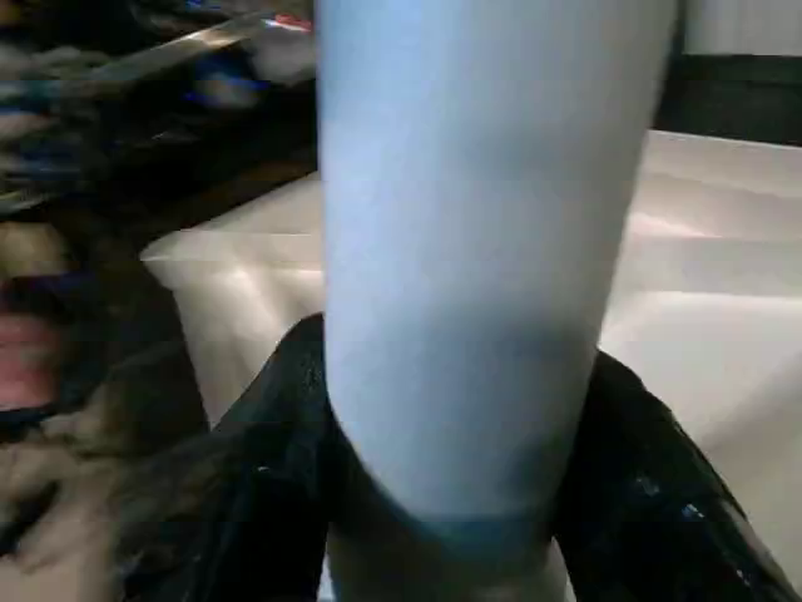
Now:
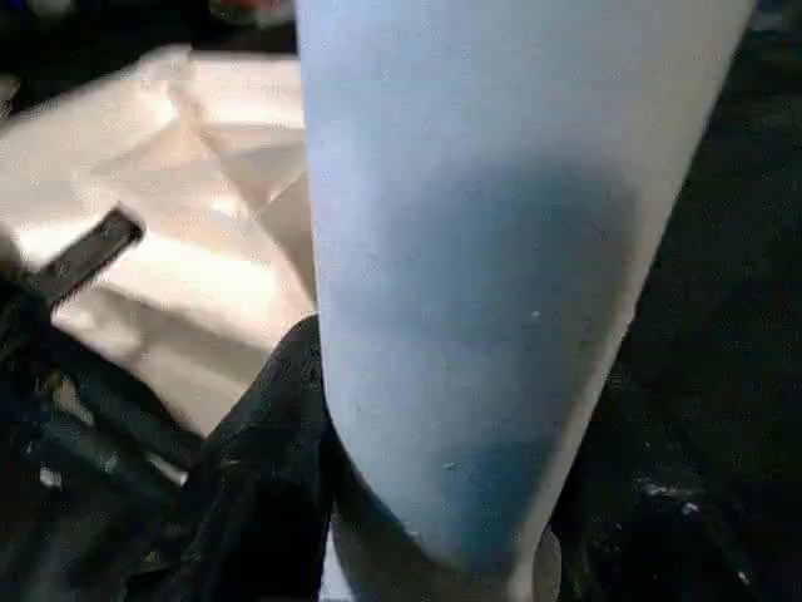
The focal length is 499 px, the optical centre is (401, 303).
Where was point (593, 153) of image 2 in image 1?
moved
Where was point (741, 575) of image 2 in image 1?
on the gripper
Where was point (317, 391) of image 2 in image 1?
on the gripper
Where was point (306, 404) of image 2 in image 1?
on the gripper
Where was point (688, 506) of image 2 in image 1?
on the gripper
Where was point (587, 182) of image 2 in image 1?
moved
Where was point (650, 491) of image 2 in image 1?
on the gripper
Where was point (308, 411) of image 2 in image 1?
on the gripper
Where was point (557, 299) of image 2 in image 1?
moved
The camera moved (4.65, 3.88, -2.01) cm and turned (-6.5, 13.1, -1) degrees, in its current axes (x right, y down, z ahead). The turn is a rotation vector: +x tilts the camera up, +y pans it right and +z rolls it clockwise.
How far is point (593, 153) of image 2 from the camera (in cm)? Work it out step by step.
In image 1: it moved, so can't triangulate
Estimated depth: about 4.3 cm
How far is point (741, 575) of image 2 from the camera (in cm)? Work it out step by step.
In image 1: it moves with the camera, so can't triangulate
Estimated depth: about 5.1 cm
